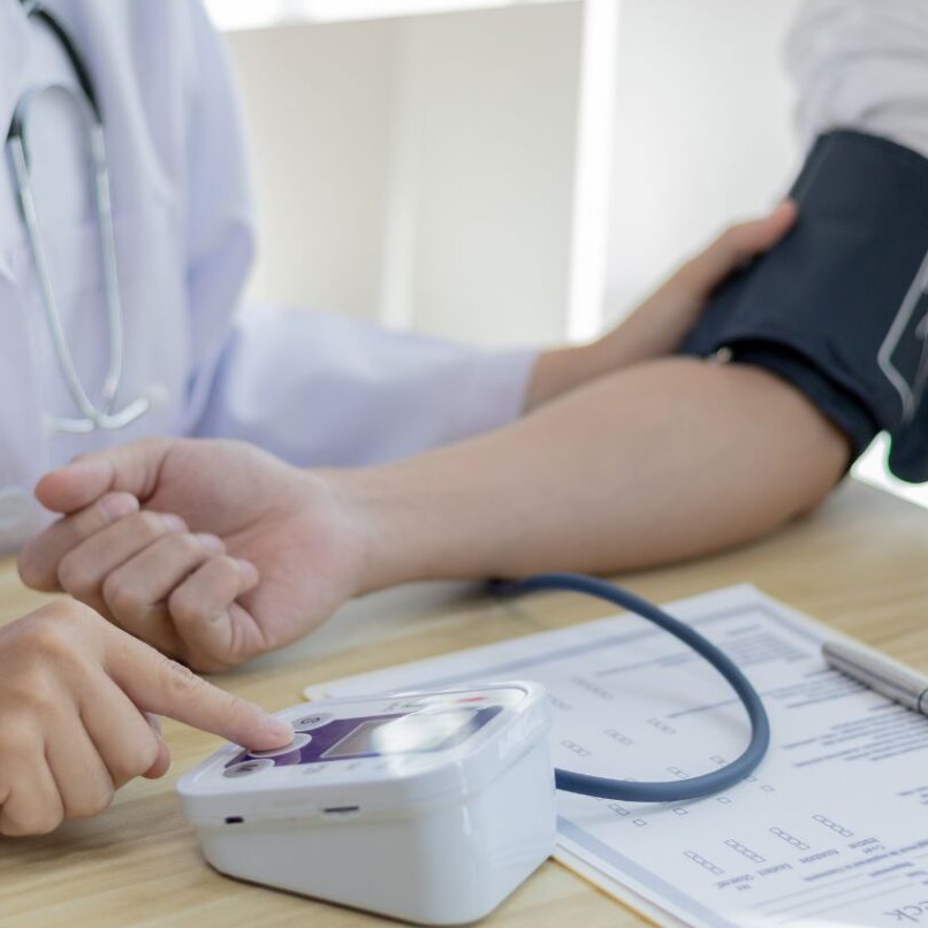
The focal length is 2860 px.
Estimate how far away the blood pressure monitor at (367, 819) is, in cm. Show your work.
Edges: (186, 819), (555, 783)
True span ≈ 13.5 cm
Span in pixels = sqrt((555 - 186)^2 + (819 - 783)^2) = 371 px
Distance = focal length * true span / span in pixels = 2860 * 13.5 / 371 = 104.1 cm
